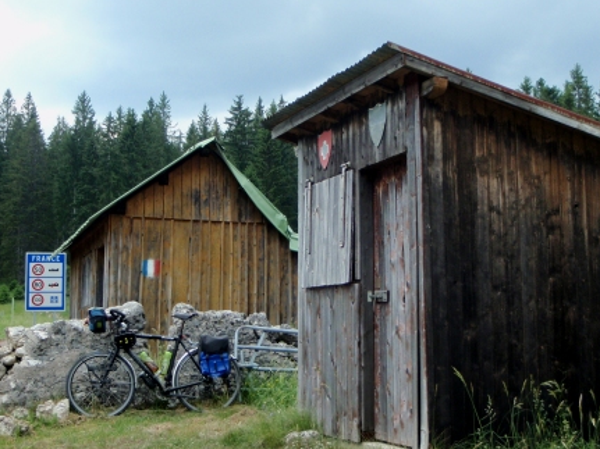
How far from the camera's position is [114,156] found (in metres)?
51.8

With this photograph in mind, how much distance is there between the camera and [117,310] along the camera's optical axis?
9.99 metres

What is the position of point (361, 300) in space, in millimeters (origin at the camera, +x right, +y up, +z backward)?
(539, -676, -6612)

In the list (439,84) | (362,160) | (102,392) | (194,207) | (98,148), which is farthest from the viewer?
(98,148)

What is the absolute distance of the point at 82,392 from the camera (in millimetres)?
9065

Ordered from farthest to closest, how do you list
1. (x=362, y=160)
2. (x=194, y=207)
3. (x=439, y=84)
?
(x=194, y=207), (x=362, y=160), (x=439, y=84)

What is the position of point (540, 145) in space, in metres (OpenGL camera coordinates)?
(2.02, 0.66, -6.37)

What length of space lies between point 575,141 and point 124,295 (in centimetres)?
994

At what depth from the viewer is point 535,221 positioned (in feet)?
20.5

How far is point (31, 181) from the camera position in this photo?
181 feet

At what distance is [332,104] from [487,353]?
2.65m

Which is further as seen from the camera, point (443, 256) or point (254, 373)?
point (254, 373)

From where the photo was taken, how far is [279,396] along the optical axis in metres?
9.37

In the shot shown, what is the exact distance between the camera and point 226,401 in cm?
980

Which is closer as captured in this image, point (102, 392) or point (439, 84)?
point (439, 84)

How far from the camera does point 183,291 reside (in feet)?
48.9

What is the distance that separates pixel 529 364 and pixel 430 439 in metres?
1.09

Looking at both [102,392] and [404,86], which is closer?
[404,86]

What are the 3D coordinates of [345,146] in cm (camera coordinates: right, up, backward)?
(43, 73, -708)

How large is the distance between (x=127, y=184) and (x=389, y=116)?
155ft

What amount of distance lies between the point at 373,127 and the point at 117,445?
12.6ft

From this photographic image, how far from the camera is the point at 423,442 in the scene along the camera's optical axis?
5501 mm

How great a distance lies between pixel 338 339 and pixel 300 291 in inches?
42.0
